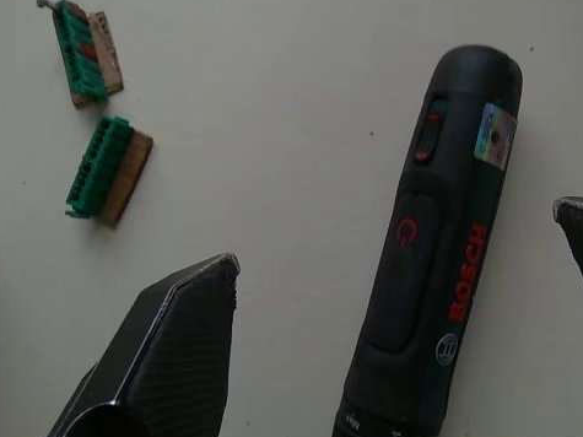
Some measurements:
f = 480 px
> how far the dark electric screwdriver at (397,390) from the green connector strip at (112,134)
(Unit: inches)
6.1 in
> The green connector strip at (112,134) length? (Unit: inches)
1.8 in
> Which of the green connector strip at (112,134) and the dark electric screwdriver is the camera farther from?
the green connector strip
